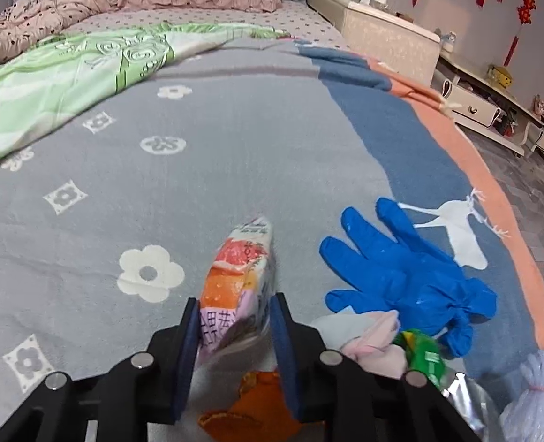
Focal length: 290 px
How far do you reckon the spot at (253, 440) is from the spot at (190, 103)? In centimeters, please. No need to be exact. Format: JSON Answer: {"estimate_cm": 35}
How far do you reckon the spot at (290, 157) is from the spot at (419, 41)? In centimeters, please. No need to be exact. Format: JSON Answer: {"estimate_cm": 111}
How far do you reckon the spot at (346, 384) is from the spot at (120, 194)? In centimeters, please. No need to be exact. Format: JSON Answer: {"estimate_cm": 23}
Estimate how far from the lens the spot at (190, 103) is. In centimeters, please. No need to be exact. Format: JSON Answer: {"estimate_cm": 34}
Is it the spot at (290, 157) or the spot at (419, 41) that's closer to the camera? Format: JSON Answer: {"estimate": "spot at (290, 157)"}
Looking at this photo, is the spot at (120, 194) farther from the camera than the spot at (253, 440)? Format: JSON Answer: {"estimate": true}
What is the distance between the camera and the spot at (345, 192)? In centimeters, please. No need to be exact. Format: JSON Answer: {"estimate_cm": 26}
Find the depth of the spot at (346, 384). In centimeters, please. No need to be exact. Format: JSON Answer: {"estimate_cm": 7}
